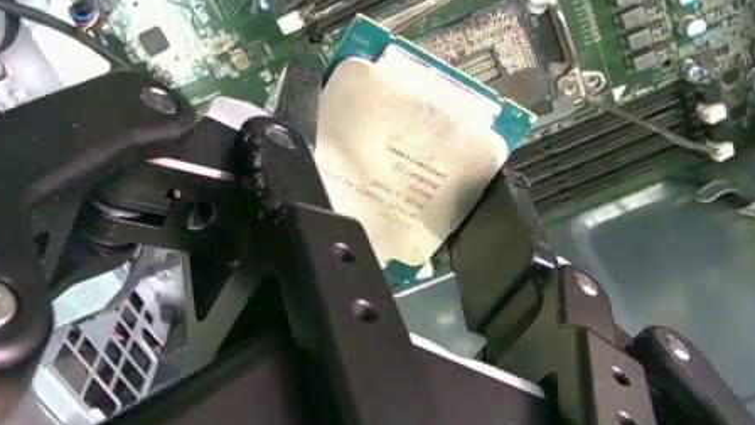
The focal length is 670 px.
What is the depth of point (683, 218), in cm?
31.0
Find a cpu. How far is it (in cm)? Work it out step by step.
Location: (406, 169)
Endpoints: (320, 92), (473, 207)
Size in pixels = √((473 − 320)² + (207 − 92)²) = 191 px
Real size ≈ 4.3 cm
Distance from the camera = focal length × real size ÷ size in pixels = 670 × 4.3 ÷ 191 = 15.1 cm
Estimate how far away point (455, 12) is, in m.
0.29
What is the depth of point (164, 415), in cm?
6.2
